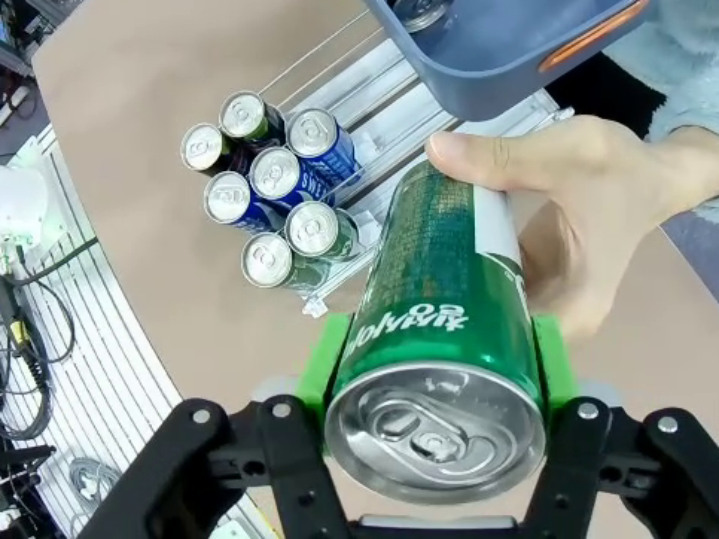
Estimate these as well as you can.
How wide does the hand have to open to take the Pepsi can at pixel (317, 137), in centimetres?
4.6 cm

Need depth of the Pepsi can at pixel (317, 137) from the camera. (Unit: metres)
Its depth is about 0.504 m.

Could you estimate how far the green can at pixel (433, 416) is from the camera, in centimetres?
It's roughly 10.4 cm from the lens.

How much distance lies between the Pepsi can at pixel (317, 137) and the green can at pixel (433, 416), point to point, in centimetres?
Estimated: 42.6 cm.

